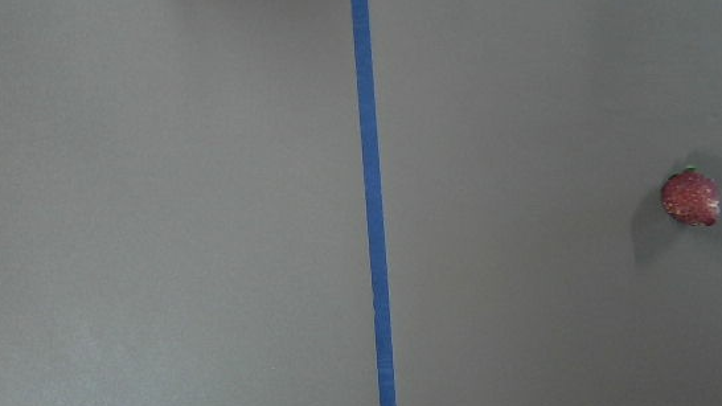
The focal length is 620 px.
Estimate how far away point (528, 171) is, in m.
0.366
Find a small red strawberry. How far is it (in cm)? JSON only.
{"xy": [688, 195], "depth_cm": 34.3}
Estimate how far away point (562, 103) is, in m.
0.363
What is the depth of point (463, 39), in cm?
35.8
